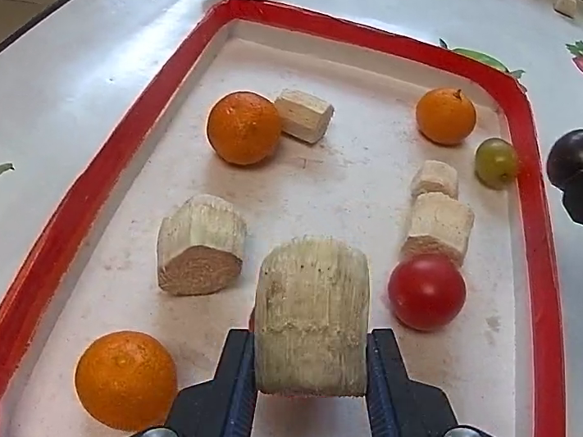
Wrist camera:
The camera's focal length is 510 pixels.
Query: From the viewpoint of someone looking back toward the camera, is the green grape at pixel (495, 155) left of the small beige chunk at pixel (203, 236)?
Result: Yes
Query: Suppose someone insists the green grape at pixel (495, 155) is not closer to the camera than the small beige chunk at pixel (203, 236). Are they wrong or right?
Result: Right
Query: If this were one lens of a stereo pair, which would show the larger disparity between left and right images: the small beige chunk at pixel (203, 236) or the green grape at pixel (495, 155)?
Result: The small beige chunk
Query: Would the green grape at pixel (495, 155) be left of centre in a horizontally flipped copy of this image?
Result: Yes
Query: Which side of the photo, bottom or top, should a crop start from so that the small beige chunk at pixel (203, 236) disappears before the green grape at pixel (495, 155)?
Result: Bottom
